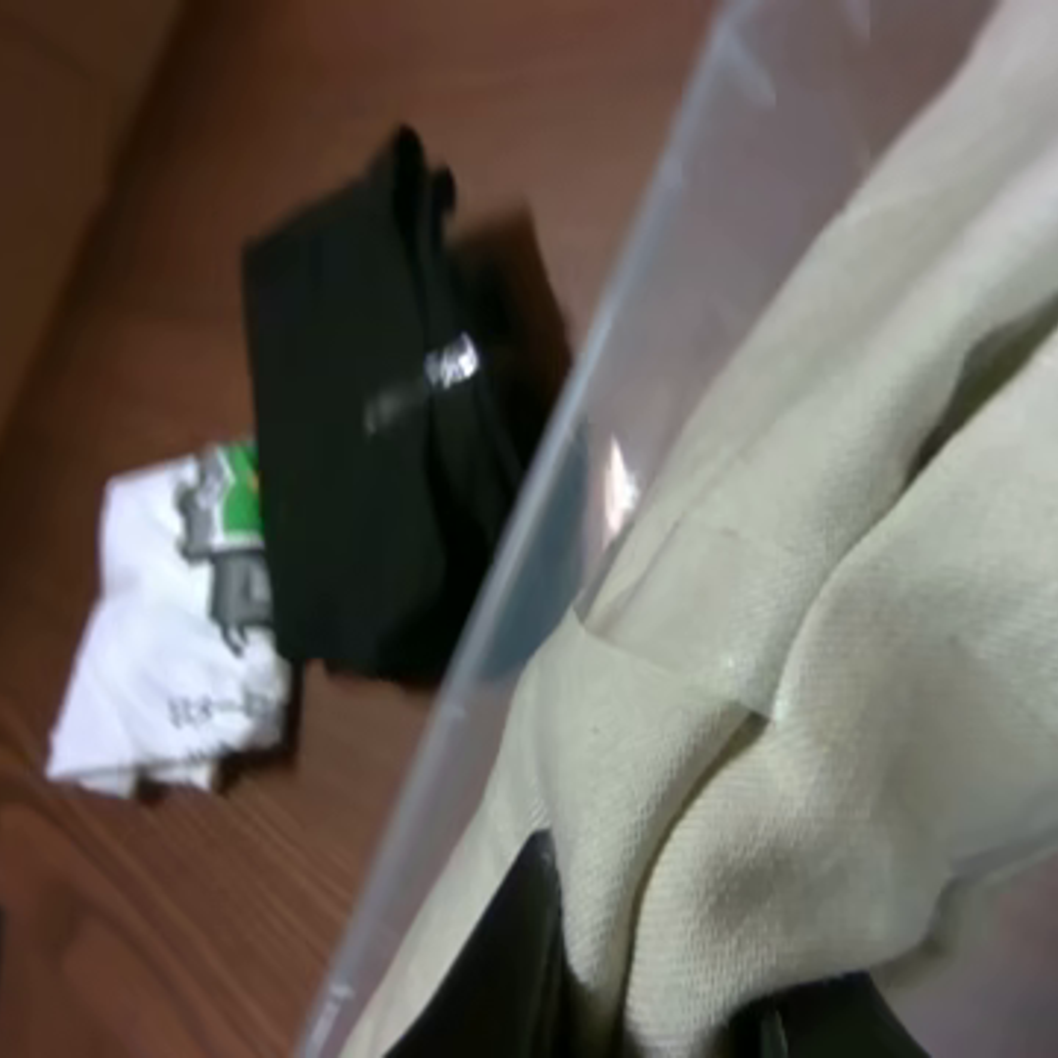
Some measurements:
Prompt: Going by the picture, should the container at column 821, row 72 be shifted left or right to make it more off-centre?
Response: Right

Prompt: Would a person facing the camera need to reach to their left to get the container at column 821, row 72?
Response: Yes

